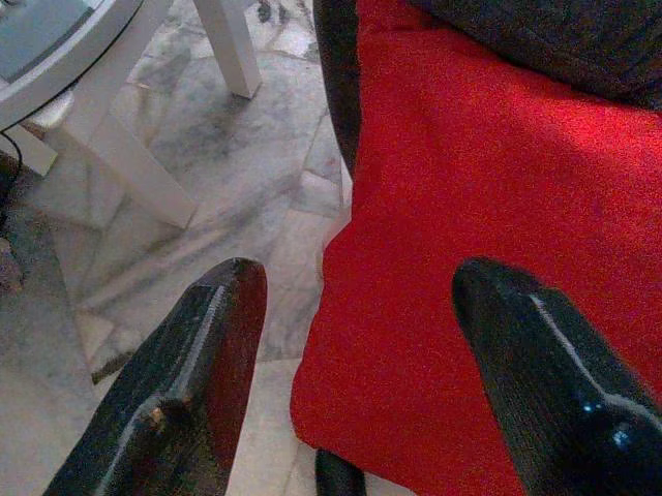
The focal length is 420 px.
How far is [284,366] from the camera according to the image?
661 millimetres

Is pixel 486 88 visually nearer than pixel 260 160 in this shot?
Yes

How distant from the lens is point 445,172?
24.4 cm

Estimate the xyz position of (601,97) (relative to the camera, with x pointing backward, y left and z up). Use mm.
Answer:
(-226, -141, 81)

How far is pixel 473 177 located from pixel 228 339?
0.199 m

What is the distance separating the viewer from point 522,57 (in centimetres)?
21.9

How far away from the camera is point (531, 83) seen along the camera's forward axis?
0.224 m

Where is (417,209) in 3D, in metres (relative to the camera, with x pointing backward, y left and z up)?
(-0.262, -0.049, 0.024)

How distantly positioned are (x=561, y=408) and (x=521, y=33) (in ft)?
0.674

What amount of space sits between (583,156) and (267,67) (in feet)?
2.434

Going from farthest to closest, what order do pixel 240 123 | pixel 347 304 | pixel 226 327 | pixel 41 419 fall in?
pixel 240 123 > pixel 41 419 > pixel 347 304 > pixel 226 327

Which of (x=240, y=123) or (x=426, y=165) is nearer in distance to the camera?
(x=426, y=165)

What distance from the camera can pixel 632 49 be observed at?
0.203 metres

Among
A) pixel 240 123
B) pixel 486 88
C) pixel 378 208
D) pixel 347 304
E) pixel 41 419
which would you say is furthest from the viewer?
pixel 240 123

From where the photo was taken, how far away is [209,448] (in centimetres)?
6.6

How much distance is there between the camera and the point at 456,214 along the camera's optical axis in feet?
0.818

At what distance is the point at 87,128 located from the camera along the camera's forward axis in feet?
1.393

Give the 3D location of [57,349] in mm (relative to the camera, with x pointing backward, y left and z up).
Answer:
(-683, 458, -167)

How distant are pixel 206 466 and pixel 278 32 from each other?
0.928 metres

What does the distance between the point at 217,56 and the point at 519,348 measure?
0.760 metres

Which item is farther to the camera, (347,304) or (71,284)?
(71,284)

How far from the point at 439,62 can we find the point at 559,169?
0.285 feet

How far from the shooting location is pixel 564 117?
0.718 ft
